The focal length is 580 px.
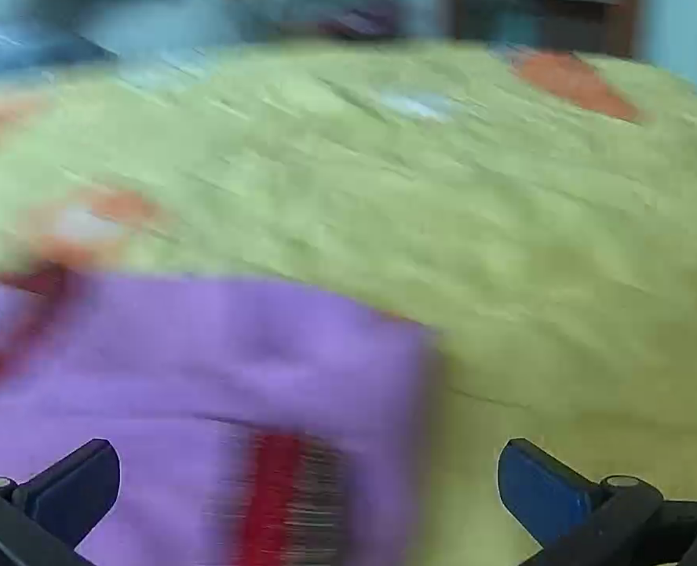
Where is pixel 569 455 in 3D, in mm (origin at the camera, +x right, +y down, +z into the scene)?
(78, 60, 190)

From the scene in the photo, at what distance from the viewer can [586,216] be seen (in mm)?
311

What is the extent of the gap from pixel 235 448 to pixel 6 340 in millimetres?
139

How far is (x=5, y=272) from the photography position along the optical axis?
0.302 meters

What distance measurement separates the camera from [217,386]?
0.703ft

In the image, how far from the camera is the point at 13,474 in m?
0.184

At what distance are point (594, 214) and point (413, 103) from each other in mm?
196

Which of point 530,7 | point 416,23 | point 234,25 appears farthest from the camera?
point 530,7

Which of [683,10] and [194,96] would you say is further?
[683,10]

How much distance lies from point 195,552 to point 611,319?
19.5cm

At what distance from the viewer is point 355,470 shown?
180mm

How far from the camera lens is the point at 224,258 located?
299mm

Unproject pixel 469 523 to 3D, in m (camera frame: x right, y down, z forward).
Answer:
(0.039, 0.076, 0.174)

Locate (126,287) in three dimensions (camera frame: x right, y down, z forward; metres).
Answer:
(-0.109, 0.002, 0.275)

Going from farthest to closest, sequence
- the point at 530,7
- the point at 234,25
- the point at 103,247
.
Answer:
the point at 530,7 → the point at 234,25 → the point at 103,247

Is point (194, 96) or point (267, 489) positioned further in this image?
point (194, 96)

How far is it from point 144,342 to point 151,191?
15.7 cm

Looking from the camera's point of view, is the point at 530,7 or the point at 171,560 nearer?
the point at 171,560

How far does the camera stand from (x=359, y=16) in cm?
187.9

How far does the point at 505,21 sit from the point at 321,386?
146.92 inches

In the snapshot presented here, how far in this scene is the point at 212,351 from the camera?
9.15 inches

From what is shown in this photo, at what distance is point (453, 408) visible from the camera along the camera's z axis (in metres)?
0.212

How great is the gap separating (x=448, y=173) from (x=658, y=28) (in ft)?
3.567
